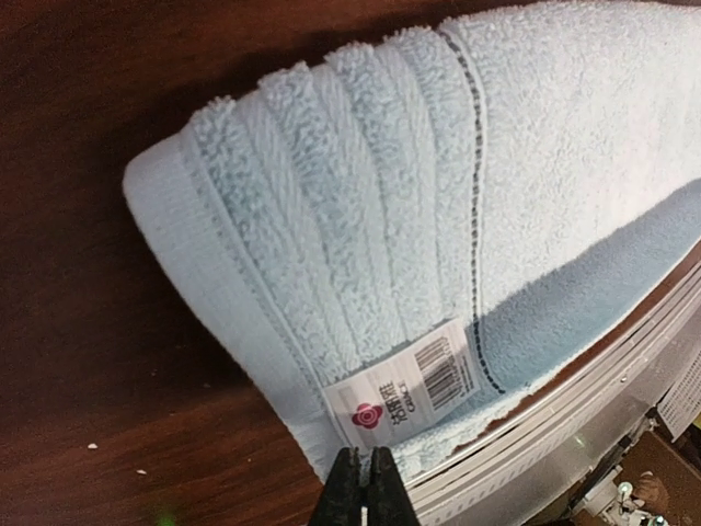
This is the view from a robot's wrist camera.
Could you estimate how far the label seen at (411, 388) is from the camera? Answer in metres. 0.12 m
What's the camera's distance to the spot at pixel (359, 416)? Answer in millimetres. 110 mm
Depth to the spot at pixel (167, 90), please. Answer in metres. 0.06 m
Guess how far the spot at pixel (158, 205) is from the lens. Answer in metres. 0.06 m
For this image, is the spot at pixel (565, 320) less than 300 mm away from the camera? Yes
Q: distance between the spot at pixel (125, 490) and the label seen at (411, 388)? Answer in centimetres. 12 cm
